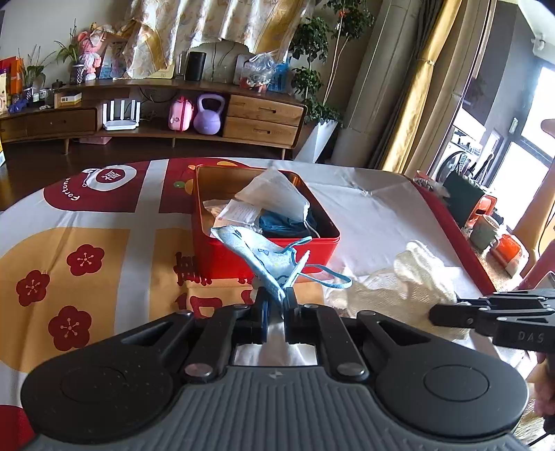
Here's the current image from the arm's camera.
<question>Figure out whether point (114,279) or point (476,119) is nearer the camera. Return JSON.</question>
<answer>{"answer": "point (114,279)"}</answer>
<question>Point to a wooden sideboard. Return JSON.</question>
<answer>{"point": [264, 118]}</answer>
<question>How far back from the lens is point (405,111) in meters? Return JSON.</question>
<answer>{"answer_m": 1.45}</answer>
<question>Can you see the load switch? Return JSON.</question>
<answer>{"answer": false}</answer>
